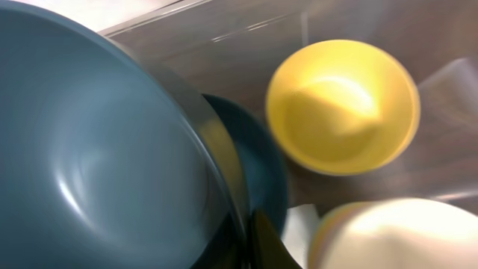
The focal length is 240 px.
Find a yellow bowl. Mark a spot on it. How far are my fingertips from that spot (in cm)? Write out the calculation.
Where the fingertips would meet: pixel (238, 220), depth ≈ 9.5 cm
Yellow bowl: pixel (342, 103), depth ≈ 23.5 cm
Ahead = object depth - fingertip depth = 23.5 - 9.5 = 14.0 cm
Right of the fingertips ≈ 9.9 cm
Down from the fingertips ≈ -6.4 cm
Total distance = √(ahead² + right² + down²) = √(14.0² + 9.9² + (-6.4)²) = 18.3 cm
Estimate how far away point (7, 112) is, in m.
0.12
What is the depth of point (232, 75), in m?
0.31
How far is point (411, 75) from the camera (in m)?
0.27
